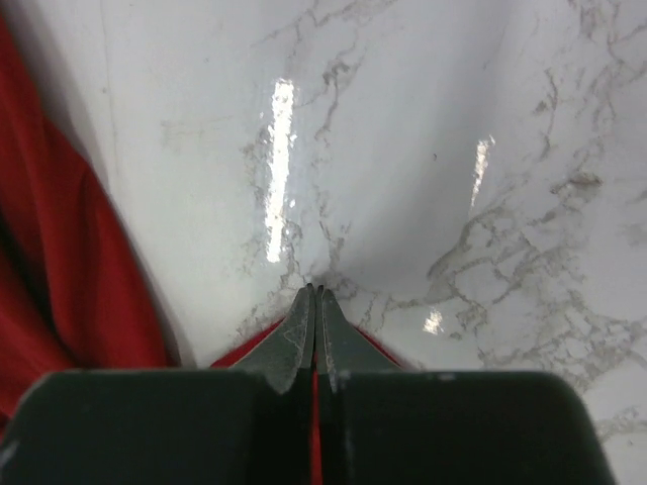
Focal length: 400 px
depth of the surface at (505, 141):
11.8 centimeters
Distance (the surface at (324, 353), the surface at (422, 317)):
6.9 centimeters
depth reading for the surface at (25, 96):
13.7 centimeters
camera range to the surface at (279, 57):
12.5 centimeters
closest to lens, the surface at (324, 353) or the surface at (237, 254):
The surface at (324, 353)
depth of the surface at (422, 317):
14.5 centimeters
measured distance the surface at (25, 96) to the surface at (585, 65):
17.8 centimeters
